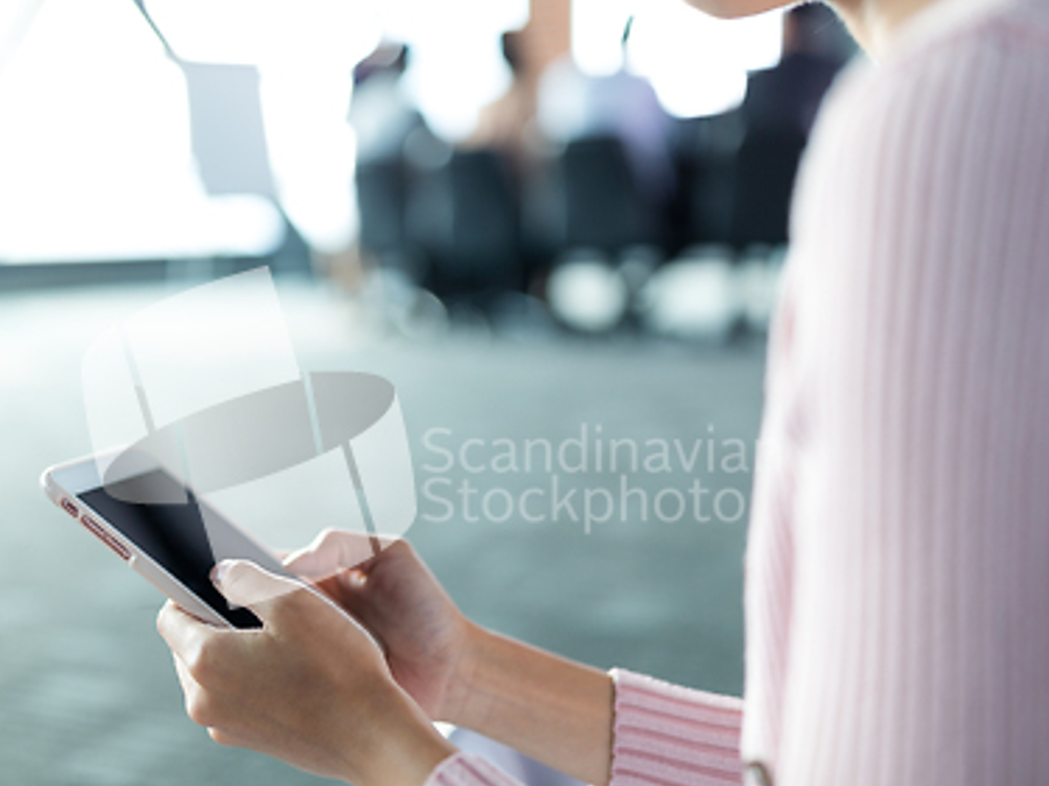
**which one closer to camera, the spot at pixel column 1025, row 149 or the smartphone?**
The spot at pixel column 1025, row 149

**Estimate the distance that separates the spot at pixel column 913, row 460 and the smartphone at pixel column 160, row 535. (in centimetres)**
40.0 cm

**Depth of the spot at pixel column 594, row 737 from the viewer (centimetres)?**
77.0 cm

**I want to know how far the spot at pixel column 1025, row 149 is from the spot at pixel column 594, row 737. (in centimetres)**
43.4 cm

